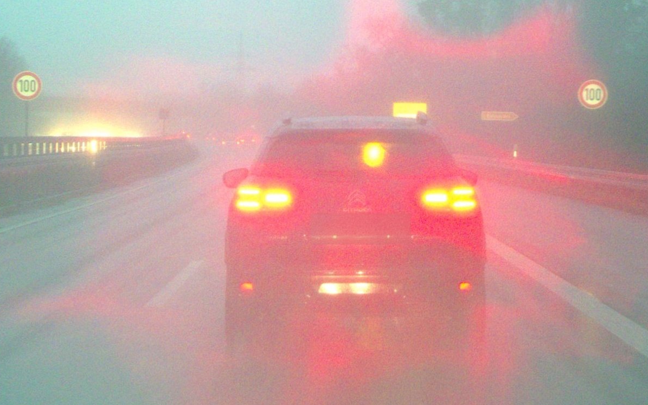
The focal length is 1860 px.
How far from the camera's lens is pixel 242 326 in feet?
37.8

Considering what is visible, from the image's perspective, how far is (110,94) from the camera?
157 ft

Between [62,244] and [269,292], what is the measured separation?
36.8m

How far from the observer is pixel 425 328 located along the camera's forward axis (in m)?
11.6

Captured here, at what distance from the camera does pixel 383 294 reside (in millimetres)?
11502

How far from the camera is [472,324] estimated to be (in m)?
11.6

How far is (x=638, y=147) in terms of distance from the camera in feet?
156

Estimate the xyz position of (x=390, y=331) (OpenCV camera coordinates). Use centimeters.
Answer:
(41, 79, 1144)

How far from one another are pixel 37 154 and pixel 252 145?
3674 centimetres

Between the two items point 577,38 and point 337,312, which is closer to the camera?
point 337,312

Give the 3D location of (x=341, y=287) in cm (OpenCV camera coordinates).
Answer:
(11, 52, 1155)

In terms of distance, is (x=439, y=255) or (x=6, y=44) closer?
(x=439, y=255)

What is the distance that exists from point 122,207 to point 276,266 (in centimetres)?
3681

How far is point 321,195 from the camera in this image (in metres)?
11.7

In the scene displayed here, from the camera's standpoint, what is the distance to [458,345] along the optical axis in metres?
11.6

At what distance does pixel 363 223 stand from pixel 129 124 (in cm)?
3693

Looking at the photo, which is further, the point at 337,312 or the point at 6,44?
the point at 6,44

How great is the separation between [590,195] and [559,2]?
5005 mm

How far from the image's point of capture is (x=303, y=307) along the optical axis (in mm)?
11495

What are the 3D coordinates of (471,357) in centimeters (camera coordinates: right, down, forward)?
(92, 96, 1156)

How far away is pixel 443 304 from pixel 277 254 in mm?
1084
